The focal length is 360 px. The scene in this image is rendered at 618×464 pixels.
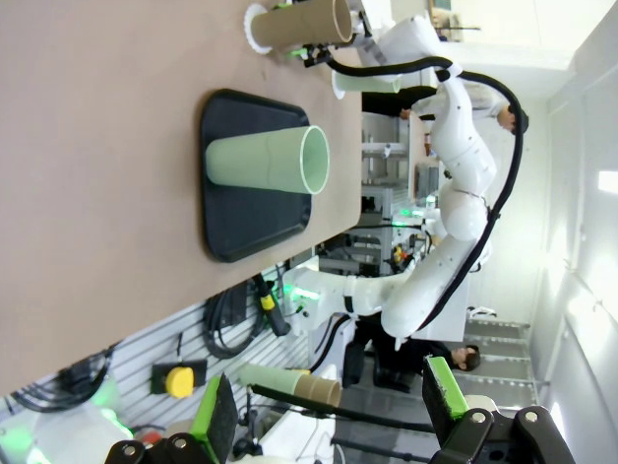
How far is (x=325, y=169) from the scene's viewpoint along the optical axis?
48.1cm

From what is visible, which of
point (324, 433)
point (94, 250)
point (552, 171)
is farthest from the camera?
point (552, 171)

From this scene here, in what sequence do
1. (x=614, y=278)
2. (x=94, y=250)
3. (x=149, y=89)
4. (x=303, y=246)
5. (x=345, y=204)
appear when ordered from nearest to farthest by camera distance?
(x=94, y=250) < (x=149, y=89) < (x=303, y=246) < (x=345, y=204) < (x=614, y=278)

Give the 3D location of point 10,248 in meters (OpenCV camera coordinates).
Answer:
(-0.273, 0.013, 0.246)

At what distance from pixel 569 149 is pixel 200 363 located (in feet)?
15.265

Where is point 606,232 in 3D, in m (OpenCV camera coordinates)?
(2.696, -0.009, 2.443)

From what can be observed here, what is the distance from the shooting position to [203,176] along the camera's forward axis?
482mm

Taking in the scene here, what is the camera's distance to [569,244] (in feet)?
11.353

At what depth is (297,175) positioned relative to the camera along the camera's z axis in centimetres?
41.9

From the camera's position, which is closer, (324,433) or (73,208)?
(73,208)

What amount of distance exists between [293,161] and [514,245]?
17.493 ft

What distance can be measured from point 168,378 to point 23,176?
0.477 metres

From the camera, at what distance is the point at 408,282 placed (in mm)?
894

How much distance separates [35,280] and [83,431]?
249 mm

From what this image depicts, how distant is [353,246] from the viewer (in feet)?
9.002

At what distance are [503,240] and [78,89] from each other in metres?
5.507

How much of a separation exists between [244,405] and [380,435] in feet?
9.904

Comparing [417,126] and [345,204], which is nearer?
[345,204]

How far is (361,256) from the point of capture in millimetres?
2742

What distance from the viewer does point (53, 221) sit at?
28.9 centimetres

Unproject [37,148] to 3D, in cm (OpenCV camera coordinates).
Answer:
(-25.7, -8.1, 26.4)

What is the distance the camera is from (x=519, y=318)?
15.907 feet

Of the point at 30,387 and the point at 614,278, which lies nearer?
the point at 30,387
